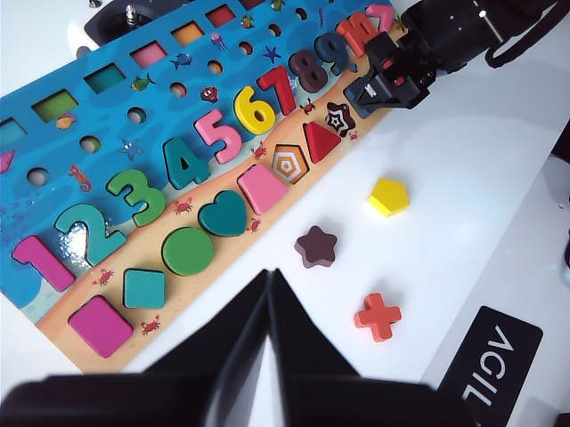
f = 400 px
From the lens, the spot at pixel (553,382) is about 353 millimetres away.
From the lens, the spot at pixel (56,57) is about 339 millimetres away.
Taking depth into account, the spot at pixel (451,85) and the spot at pixel (422,62) are 193 millimetres apart.
